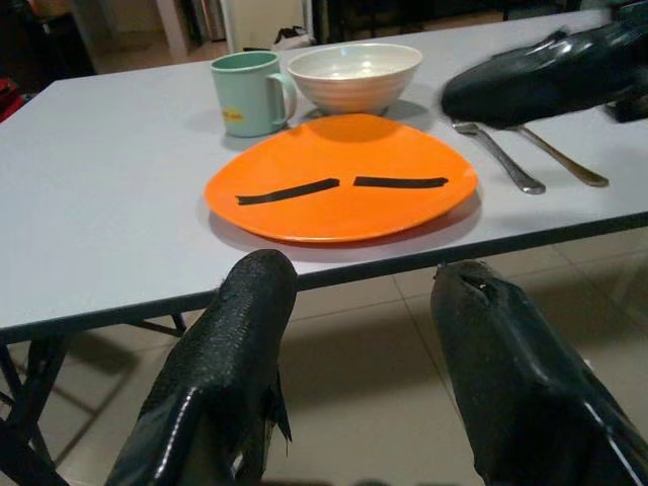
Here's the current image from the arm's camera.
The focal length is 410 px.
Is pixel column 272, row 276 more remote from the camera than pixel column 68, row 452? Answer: no
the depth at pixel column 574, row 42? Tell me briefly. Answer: From the lens, pixel column 574, row 42 is about 6.5 in away.
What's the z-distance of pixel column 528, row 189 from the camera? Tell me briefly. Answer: The distance from the camera to pixel column 528, row 189 is 13.8 in.
